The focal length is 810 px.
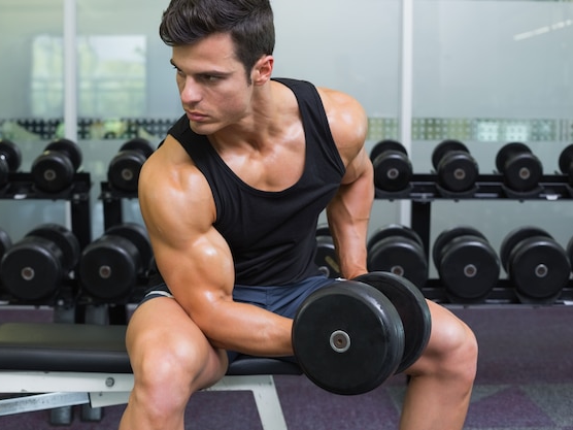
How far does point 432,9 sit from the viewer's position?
430cm

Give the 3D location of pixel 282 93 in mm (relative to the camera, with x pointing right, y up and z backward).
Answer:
(-8, 276, -1839)

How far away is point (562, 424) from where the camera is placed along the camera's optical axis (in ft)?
8.38

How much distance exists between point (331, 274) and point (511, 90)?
1.97m

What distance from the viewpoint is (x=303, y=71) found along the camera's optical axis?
4.32m

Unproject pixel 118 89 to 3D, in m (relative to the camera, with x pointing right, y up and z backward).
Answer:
(-0.90, 0.67, -4.34)

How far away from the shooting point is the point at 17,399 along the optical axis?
5.95ft

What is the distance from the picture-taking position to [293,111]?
1.84m

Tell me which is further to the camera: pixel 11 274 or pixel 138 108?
pixel 138 108

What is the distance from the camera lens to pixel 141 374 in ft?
4.99

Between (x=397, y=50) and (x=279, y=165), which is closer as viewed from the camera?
(x=279, y=165)

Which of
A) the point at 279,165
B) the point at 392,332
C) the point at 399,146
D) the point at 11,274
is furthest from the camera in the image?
the point at 399,146

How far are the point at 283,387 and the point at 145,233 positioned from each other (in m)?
1.05

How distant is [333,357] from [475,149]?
3114mm

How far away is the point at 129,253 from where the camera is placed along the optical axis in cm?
290

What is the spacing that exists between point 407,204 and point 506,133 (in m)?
0.66

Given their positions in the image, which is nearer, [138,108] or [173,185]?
[173,185]

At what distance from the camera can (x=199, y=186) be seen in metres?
1.67

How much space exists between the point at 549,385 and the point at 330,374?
1721 millimetres

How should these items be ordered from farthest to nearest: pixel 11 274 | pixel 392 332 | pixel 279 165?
pixel 11 274 > pixel 279 165 > pixel 392 332

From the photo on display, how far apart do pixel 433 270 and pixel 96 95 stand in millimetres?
2043

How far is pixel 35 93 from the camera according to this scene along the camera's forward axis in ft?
14.1

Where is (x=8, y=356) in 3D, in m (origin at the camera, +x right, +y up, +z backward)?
(-0.62, -0.32, -1.81)
